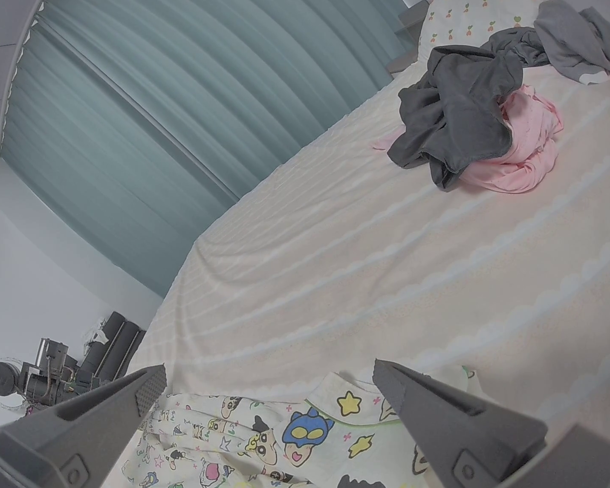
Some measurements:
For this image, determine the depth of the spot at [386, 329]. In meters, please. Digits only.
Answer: 0.22
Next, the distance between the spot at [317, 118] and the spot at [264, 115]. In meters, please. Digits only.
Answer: 0.33
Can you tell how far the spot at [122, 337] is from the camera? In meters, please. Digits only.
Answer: 1.60
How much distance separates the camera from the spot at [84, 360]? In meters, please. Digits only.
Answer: 1.19
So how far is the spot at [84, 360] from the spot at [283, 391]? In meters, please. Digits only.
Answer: 2.30
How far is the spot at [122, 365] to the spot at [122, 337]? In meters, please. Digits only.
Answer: 0.28
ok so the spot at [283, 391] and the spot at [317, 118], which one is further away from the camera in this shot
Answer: spot at [317, 118]
